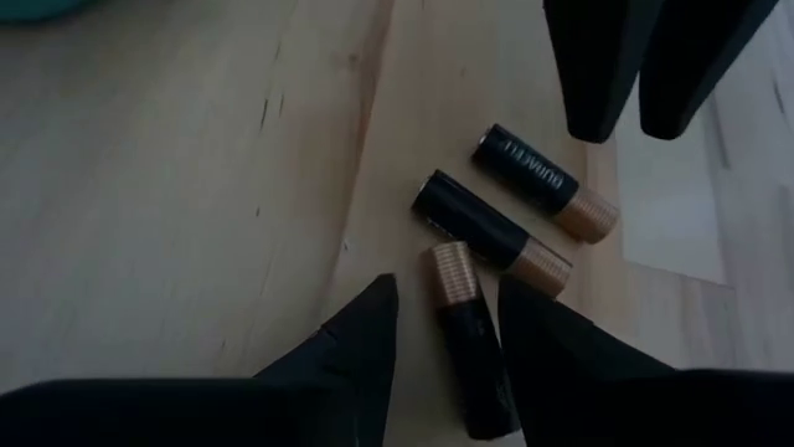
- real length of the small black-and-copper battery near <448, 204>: 4.9 centimeters.
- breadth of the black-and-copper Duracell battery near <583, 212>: 1.3 centimeters.
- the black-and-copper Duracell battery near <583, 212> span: 5.0 centimeters.
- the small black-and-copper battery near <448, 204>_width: 1.3 centimeters.
